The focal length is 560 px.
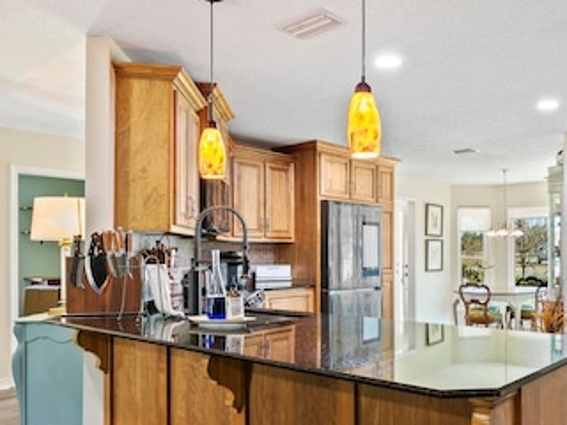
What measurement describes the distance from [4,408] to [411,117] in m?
3.94

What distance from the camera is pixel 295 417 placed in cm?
193

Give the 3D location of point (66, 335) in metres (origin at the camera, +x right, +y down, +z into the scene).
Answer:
(-1.19, 0.71, 3.40)

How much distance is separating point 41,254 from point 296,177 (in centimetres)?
305

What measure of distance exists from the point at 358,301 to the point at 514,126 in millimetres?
2346

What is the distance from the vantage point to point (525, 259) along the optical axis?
8127 millimetres

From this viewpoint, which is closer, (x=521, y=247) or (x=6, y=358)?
(x=6, y=358)

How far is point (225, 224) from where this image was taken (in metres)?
5.02

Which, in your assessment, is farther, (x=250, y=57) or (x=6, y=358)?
(x=6, y=358)

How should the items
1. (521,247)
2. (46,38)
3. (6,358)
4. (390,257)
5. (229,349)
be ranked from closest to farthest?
(229,349), (46,38), (6,358), (390,257), (521,247)

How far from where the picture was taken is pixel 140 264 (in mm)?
3167

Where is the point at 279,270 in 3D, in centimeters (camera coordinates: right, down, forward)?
(-2, 56, 546)

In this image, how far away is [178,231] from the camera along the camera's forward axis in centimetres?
350

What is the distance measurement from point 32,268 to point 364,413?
19.1 feet

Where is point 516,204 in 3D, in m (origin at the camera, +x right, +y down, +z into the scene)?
(3.56, -0.14, 8.14)

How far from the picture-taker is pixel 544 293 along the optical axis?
6.61 metres

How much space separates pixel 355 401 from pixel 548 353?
618mm

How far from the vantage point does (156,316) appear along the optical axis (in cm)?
296

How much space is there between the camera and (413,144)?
5.65 meters

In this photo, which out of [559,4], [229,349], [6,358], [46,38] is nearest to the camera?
[229,349]

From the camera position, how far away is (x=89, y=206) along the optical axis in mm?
3214

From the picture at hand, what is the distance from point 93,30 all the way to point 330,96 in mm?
1612

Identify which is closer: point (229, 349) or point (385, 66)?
point (229, 349)
